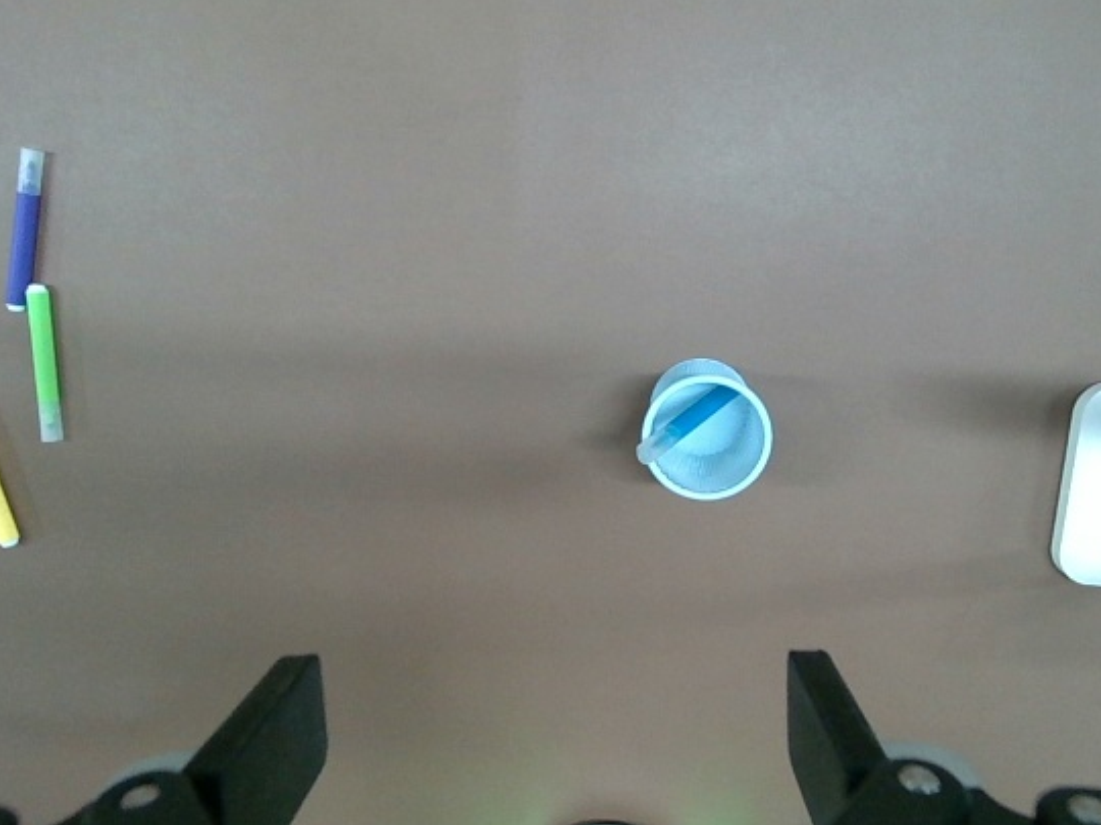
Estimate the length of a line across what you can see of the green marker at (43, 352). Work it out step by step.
Physical size ≈ 13.3 cm
Opposite edges: (36, 283), (53, 441)
Size in the image = √((53 - 36)² + (441 - 283)²) = 159 px
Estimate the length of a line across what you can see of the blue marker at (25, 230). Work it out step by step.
Physical size ≈ 13.2 cm
Opposite edges: (17, 311), (34, 149)
Size in the image = √((34 - 17)² + (311 - 149)²) = 163 px
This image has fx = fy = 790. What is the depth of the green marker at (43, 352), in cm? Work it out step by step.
Depth = focal length · physical size / size in the image = 790 · 13.3 / 159 = 66.1 cm
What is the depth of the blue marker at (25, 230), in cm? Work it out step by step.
Depth = focal length · physical size / size in the image = 790 · 13.2 / 163 = 64.0 cm
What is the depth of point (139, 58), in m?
0.614
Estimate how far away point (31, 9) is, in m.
0.610
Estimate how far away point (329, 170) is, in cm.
62.4
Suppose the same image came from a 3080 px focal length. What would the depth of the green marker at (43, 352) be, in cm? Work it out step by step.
Depth = focal length · physical size / size in the image = 3080 · 13.3 / 159 = 257.6 cm
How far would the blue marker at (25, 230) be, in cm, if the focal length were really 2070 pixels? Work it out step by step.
Depth = focal length · physical size / size in the image = 2070 · 13.2 / 163 = 167.6 cm
